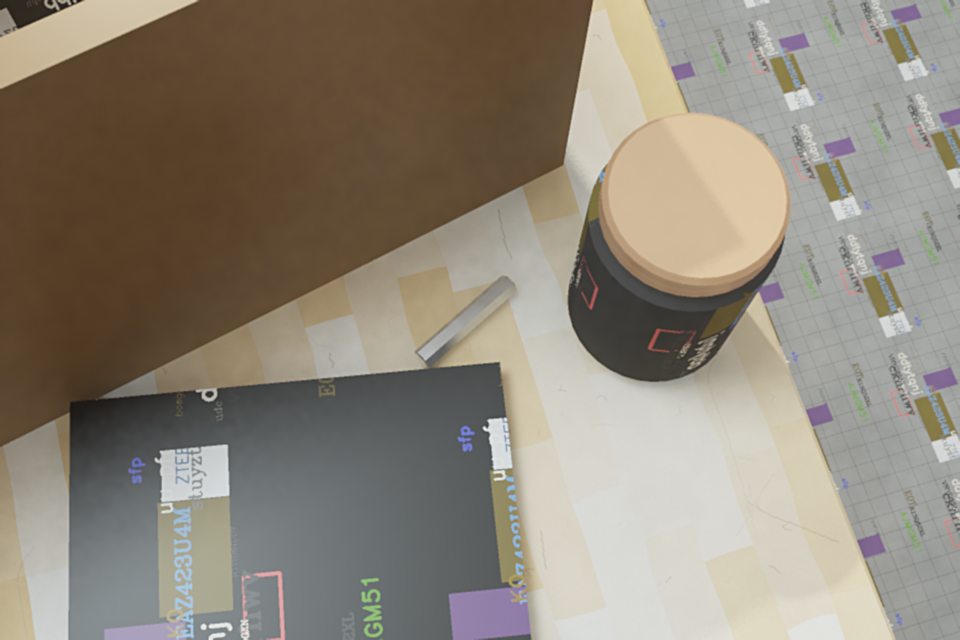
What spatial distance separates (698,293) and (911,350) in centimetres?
106.0

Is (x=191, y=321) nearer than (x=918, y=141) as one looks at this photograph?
Yes

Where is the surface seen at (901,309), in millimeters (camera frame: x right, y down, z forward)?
(486, -12, 1402)

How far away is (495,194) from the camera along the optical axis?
532mm

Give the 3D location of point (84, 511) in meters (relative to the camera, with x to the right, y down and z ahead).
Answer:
(-0.155, 0.075, 0.477)

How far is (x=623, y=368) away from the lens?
49.6 cm

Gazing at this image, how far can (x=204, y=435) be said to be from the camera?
488mm

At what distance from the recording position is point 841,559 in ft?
1.60

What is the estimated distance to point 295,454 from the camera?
48.6 centimetres

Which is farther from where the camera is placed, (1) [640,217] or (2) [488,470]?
(2) [488,470]

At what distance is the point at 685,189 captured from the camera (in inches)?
16.34

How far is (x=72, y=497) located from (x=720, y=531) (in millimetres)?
258

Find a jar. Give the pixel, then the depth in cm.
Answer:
[676,245], 40.8 cm

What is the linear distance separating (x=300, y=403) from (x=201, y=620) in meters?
0.09

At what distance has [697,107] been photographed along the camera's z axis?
1.48 metres

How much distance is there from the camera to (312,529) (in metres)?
0.48

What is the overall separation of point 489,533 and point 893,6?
1.27 metres

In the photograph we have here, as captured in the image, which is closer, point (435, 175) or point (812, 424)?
point (435, 175)
